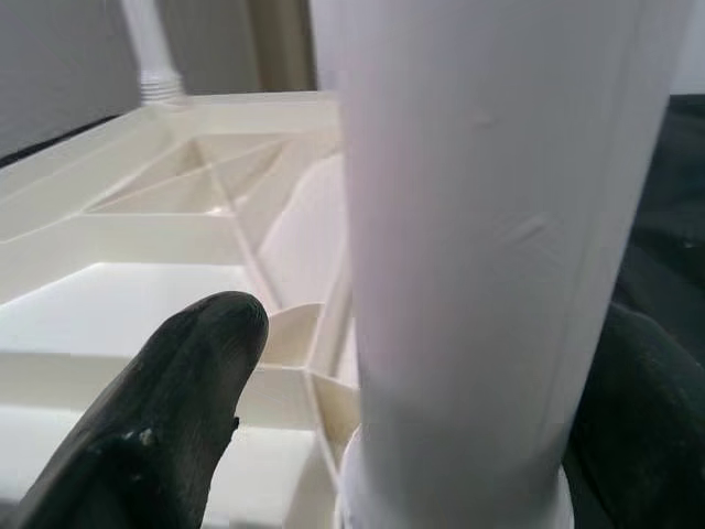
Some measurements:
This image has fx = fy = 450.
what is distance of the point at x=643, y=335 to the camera About 6.7cm.
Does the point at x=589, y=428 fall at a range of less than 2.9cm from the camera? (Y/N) N.
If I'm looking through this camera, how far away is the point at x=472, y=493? About 6.5cm.
